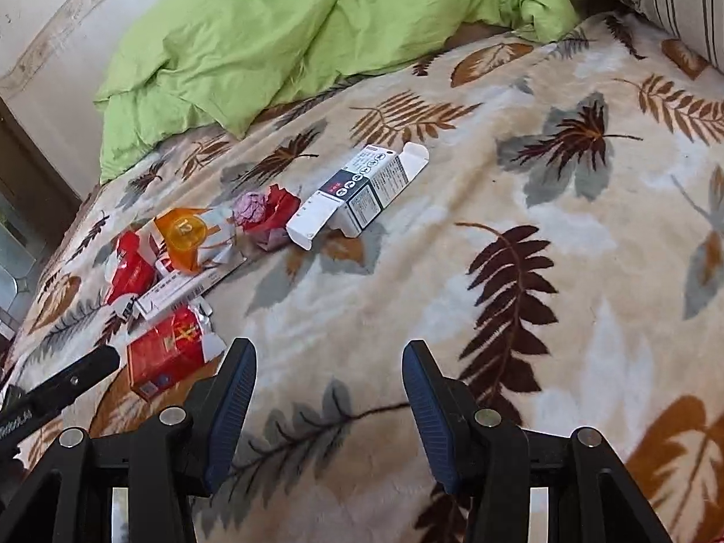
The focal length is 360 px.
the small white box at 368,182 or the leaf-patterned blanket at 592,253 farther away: The small white box.
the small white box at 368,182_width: 0.049 meters.
